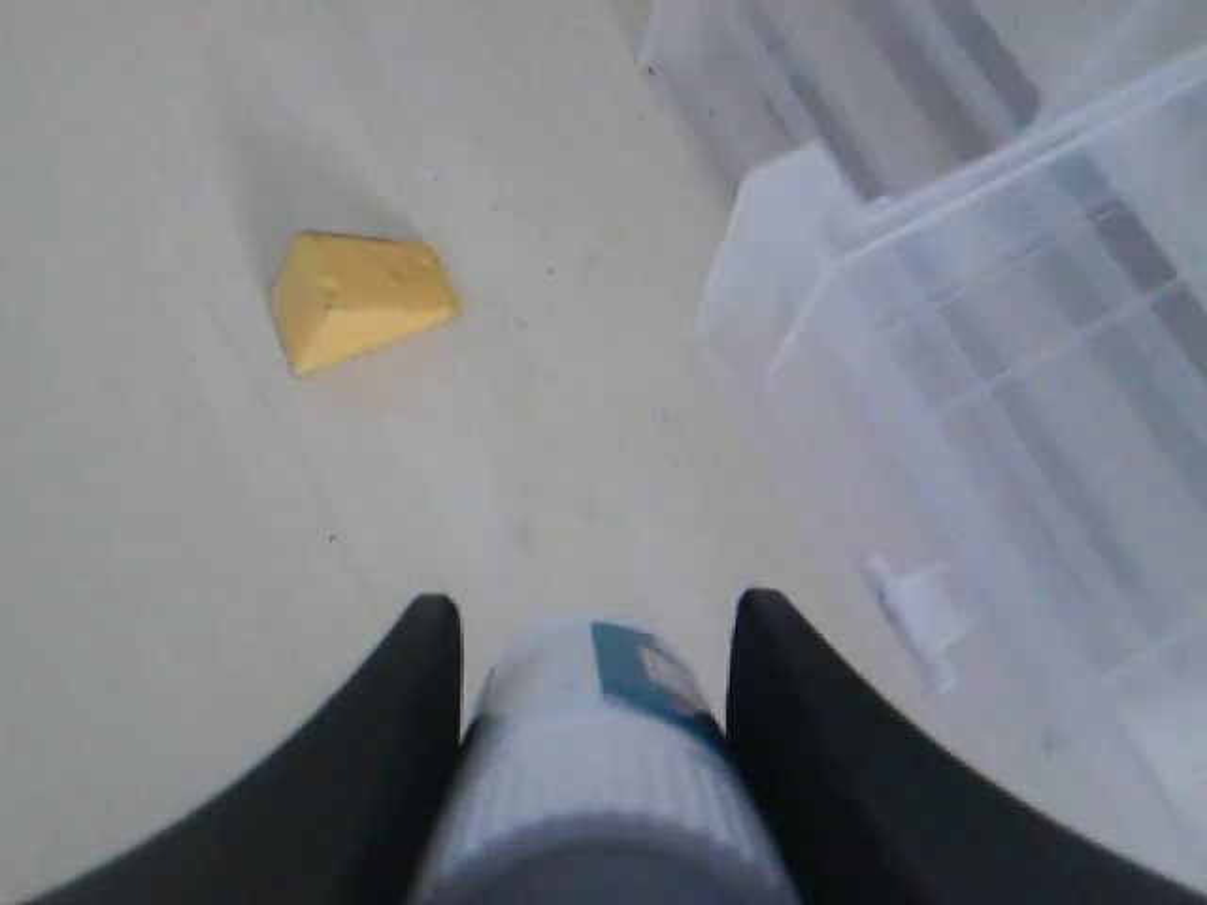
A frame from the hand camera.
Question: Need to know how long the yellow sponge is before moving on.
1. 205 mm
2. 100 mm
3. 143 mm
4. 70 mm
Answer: 4

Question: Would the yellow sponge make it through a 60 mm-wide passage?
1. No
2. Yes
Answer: 2

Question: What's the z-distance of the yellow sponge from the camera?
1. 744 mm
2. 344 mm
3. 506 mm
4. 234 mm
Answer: 2

